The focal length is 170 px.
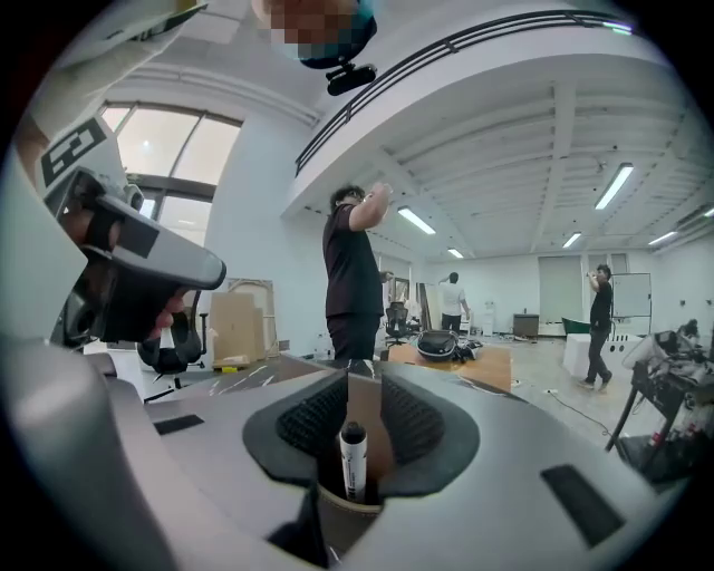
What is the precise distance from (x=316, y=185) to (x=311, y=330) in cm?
253.1

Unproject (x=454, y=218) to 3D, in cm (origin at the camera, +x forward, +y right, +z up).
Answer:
(299.3, 186.1, 136.9)

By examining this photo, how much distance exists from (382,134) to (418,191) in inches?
51.92

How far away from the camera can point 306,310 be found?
10.337ft

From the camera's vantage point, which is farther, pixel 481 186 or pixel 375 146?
pixel 481 186

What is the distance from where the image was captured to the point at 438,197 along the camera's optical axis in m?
2.412

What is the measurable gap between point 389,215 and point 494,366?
2813 mm

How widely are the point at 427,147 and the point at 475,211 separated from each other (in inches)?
73.14

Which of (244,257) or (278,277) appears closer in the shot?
(244,257)

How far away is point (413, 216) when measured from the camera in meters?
2.952

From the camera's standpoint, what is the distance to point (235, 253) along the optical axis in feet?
7.572

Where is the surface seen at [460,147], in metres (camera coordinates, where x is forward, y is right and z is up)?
(1.423, 1.112, 1.562)

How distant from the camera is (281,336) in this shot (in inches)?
108.47

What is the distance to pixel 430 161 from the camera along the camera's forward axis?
169.1cm

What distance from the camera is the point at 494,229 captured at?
3212 millimetres

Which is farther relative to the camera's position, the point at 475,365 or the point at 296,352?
the point at 296,352

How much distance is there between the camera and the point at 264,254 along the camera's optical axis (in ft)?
8.657

